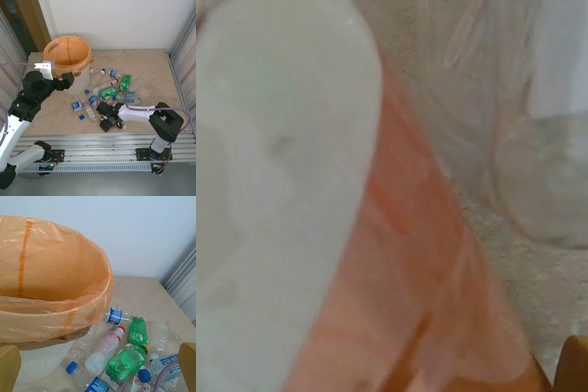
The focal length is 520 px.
Operator: What distance is the copper-brown bottle at [379, 295] from the camera at?
a) 11.6 cm
b) 6.4 cm
Robot: b)
Operator: How far off is the point at [240, 172] from the copper-brown bottle at [379, 295]?
a) 2.3 cm
b) 4.1 cm
Robot: a)
Operator: How far is the point at [554, 94] away from the point at [459, 102]?
a) 2.8 cm
b) 1.6 cm
c) 4.9 cm
Robot: b)
Operator: Camera-to-point at [250, 101] range?
a) 13.9 cm
b) 6.8 cm
Robot: b)
Operator: From where the camera sits, does the point at [554, 94] lie nearer than the point at [240, 172]?
a) Yes
b) No
Robot: b)
Operator: What depth does the camera see the point at [459, 102] at?
a) 8.4 cm
b) 12.9 cm
Robot: a)
Operator: What distance is the point at [440, 126] from the camera at?
a) 5.0 cm
b) 8.5 cm
Robot: b)
Operator: farther from camera: the point at [272, 102] or the point at [582, 225]?
a) the point at [272, 102]
b) the point at [582, 225]
Robot: b)
